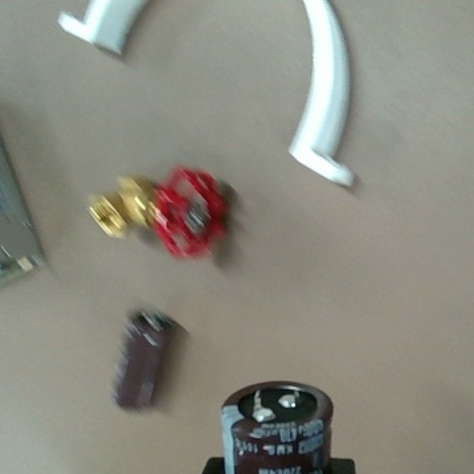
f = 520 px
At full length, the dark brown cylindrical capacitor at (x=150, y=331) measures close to 7 cm.
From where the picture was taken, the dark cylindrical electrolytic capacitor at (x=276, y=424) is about 13 cm away.
